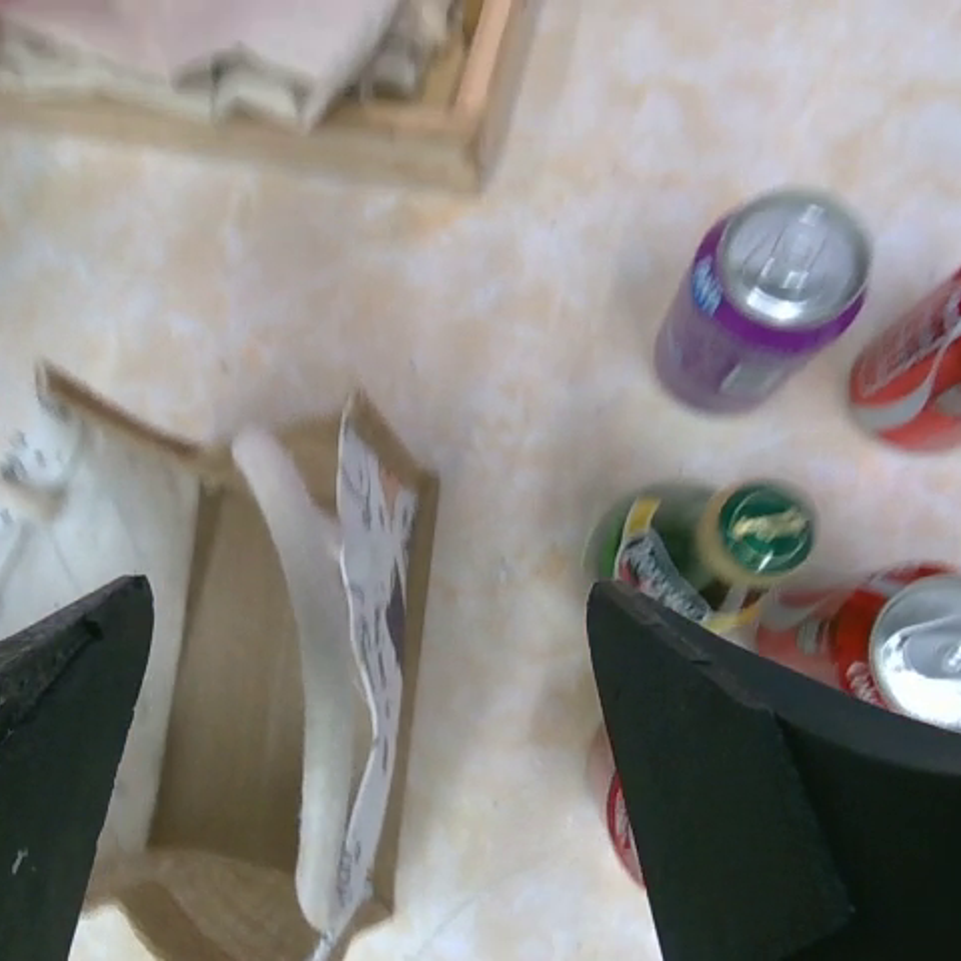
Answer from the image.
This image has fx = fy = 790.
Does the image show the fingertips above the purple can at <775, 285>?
No.
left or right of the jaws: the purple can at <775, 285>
Right, judging by the image.
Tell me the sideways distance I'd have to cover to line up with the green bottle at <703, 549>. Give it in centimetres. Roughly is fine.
That's 9 centimetres to the right.
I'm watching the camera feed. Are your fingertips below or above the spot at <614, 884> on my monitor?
The fingertips appear above the spot at <614, 884> in the image.
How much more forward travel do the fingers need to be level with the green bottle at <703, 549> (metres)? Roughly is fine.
Approx. 0.04 metres.
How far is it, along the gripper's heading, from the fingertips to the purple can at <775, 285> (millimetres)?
Approx. 162 millimetres.
